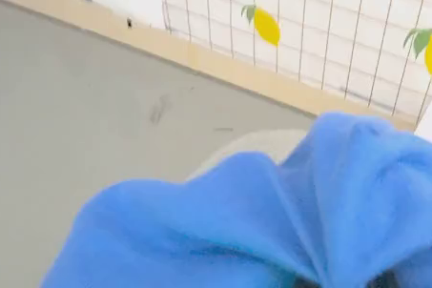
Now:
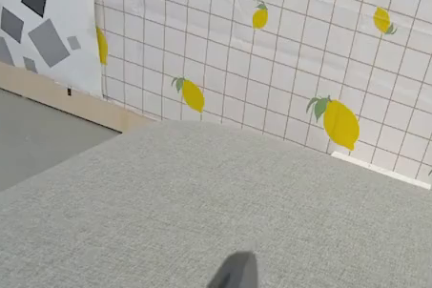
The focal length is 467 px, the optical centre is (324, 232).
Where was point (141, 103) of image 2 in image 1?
[208, 35]
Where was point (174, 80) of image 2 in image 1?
[244, 8]
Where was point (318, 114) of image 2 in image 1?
[418, 49]
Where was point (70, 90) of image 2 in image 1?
[129, 21]
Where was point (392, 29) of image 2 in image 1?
out of view
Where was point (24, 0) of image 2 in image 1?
out of view
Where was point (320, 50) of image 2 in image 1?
out of view
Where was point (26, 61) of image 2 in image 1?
out of view
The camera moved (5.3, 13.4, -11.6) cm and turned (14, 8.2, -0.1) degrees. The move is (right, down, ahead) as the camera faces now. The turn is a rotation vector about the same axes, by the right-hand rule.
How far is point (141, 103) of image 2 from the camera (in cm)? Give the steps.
Same point in image 1: (208, 35)
Lens distortion: small
Corrected for the turn = (208, 35) rotated by (-14, -8.2, 0.1) degrees = (145, 153)
Shift in y = 153 - 103 = 50 px
Pixels from centre = 153 - 232 = -79 px
Depth = (focal length × move down - pixels from centre × move ahead) / shift = (467 × 13.4 - (-79) × (-11.6)) / 50 = (6257.8 - 916.4) / 50 = 5341.4 / 50 = 106.8 cm
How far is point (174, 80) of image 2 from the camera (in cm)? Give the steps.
Same point in image 1: (244, 8)
Lens distortion: small
Corrected for the turn = (244, 8) rotated by (-14, -8.2, 0.1) degrees = (183, 131)
Shift in y = 131 - 80 = 51 px
Pixels from centre = 131 - 232 = -101 px
Depth = (focal length × move down - pixels from centre × move ahead) / shift = (467 × 13.4 - (-101) × (-11.6)) / 51 = (6257.8 - 1171.6) / 51 = 5086.2 / 51 = 99.7 cm
